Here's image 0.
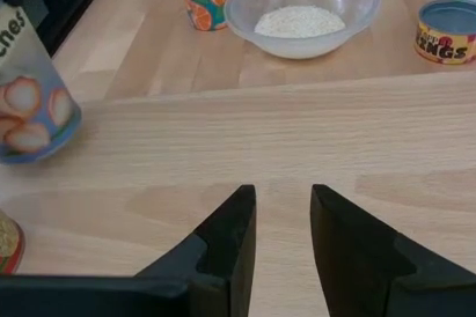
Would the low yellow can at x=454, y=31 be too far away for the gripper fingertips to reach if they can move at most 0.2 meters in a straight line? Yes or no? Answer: yes
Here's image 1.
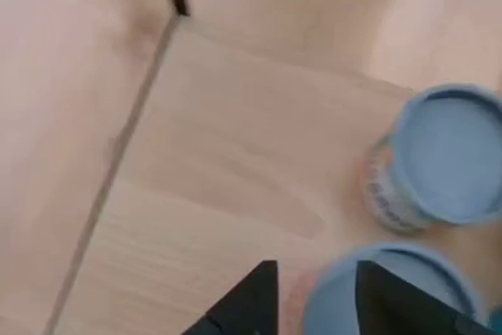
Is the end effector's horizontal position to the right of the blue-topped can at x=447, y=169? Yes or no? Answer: no
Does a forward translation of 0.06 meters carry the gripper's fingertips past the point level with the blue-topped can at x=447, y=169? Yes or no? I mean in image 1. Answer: no
